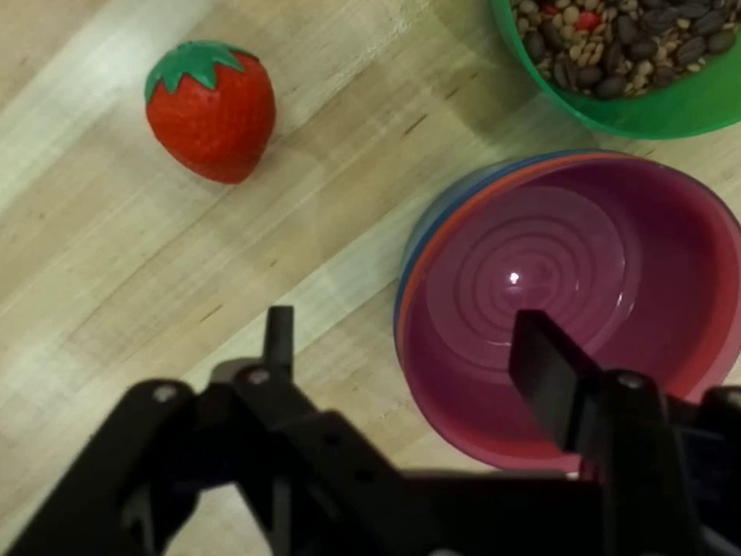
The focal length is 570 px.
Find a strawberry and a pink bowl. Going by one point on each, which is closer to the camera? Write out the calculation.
Strawberry: pixel (213, 116), depth ~ 18.4 cm
Pink bowl: pixel (505, 255), depth ~ 23.9 cm
Compare the depths: 18.4 < 23.9
Answer: strawberry
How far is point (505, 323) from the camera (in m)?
0.253
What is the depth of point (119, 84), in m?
0.218
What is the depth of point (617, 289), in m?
0.241
